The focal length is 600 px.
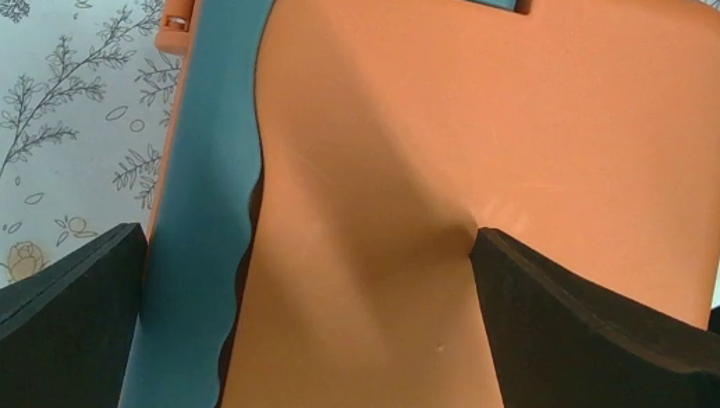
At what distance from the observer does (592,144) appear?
157 millimetres

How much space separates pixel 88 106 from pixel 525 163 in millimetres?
214

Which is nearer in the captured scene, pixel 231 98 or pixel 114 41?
pixel 231 98

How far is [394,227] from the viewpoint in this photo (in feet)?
0.482

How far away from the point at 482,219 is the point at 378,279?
0.030 metres

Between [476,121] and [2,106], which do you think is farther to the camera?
[2,106]

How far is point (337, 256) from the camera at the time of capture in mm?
145

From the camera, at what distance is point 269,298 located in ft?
0.467

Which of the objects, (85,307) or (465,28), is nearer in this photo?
(85,307)

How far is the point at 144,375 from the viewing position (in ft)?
0.453

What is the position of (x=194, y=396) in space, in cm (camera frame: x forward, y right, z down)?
(14.0, -3.9, 4.5)

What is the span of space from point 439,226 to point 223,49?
67mm

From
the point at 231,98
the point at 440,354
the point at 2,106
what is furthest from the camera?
the point at 2,106

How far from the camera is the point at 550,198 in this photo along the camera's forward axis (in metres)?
0.156

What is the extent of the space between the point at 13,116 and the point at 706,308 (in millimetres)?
285

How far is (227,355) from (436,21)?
0.093 metres

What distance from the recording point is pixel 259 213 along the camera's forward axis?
13.9cm

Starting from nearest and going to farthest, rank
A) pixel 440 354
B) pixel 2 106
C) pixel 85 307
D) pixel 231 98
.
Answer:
pixel 85 307 → pixel 231 98 → pixel 440 354 → pixel 2 106

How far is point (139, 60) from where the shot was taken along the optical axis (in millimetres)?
279

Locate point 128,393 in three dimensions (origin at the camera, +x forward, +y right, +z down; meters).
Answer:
(0.138, -0.054, 0.044)

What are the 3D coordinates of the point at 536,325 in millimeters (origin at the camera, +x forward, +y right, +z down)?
(111, 31, 22)

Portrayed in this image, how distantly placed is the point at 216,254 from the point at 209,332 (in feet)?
0.060

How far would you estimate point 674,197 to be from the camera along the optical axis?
0.539 feet
